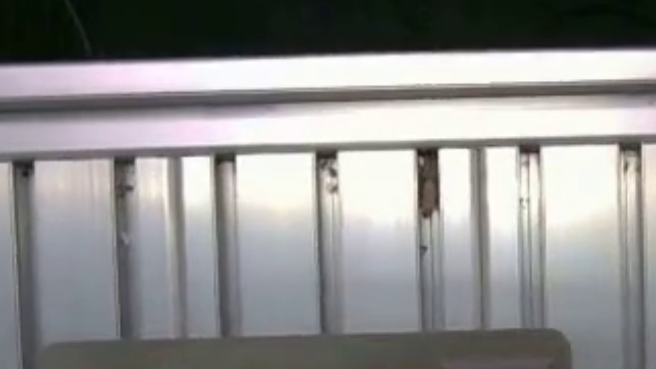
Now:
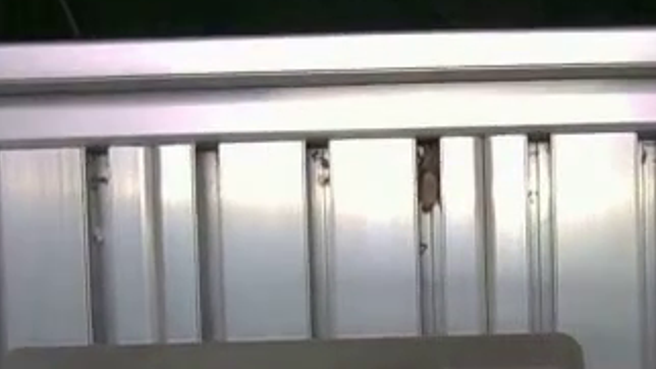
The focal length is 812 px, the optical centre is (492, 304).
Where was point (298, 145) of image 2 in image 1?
[308, 156]
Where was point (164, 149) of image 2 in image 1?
[185, 160]
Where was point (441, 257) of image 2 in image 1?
[439, 259]
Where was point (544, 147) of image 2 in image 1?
[535, 158]
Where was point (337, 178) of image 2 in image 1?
[344, 186]
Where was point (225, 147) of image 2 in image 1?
[241, 158]
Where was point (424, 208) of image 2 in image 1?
[424, 214]
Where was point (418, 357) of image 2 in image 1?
[419, 351]
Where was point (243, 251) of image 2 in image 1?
[258, 254]
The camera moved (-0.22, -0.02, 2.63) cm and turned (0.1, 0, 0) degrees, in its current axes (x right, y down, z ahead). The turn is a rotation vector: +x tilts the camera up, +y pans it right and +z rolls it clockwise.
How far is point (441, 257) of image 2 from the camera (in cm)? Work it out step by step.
Same point in image 1: (439, 259)
Lens distortion: small
Corrected for the turn = (439, 259) rotated by (-0.1, 0, 0) degrees = (439, 260)
Parallax in y = 260 - 257 = 3 px, too small to triangulate
Depth ~ 29.4 cm
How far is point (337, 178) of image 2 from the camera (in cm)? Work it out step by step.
Same point in image 1: (344, 186)
Lens distortion: small
Corrected for the turn = (344, 186) rotated by (-0.1, 0, 0) degrees = (344, 187)
Parallax in y = 187 - 178 = 9 px, too small to triangulate
Depth ~ 28.8 cm
